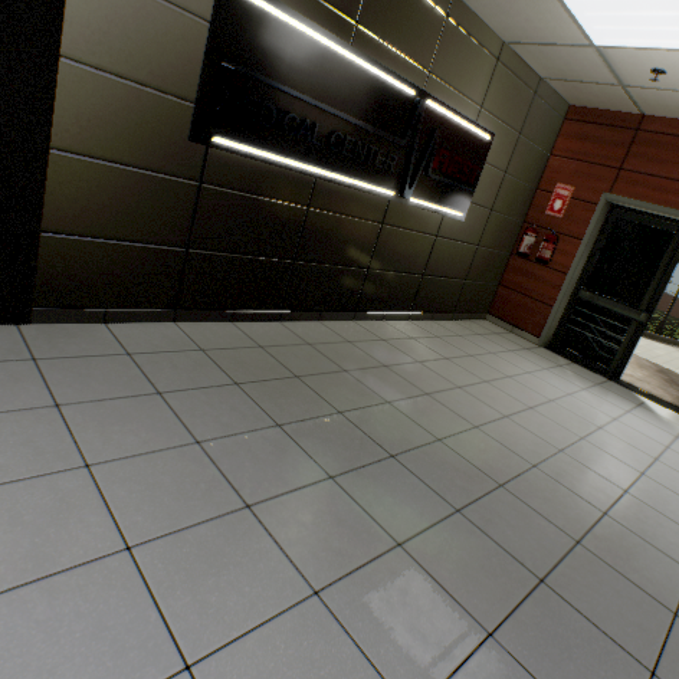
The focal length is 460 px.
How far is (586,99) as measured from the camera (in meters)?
5.61

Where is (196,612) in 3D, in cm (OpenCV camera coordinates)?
(-47, 90, 163)

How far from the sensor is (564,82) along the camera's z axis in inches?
207

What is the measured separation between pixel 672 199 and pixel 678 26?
2.60 meters

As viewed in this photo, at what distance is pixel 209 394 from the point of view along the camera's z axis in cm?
290

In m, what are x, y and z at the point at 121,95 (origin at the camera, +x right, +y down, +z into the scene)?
(-1.31, -1.49, 2.84)

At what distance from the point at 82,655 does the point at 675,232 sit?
679 cm

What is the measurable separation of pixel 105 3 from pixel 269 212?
65.6 inches

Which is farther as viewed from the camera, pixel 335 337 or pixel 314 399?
pixel 335 337

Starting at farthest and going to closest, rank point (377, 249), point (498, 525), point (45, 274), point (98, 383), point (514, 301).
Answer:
point (514, 301) → point (377, 249) → point (45, 274) → point (98, 383) → point (498, 525)

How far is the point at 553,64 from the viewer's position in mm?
4816

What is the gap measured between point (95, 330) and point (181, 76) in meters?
1.78

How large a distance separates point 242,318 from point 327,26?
2.44m

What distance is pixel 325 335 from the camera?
443 centimetres

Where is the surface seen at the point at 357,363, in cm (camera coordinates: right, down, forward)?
(17, 20, 402)

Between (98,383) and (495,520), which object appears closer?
(495,520)

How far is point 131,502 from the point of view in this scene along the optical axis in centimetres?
198

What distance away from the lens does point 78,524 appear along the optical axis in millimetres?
1827

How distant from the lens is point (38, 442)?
2.16m

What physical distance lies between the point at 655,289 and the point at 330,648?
604 centimetres

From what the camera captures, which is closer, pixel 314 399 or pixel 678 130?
pixel 314 399

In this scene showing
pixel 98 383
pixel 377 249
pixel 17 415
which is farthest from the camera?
pixel 377 249

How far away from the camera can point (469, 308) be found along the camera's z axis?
6729 millimetres
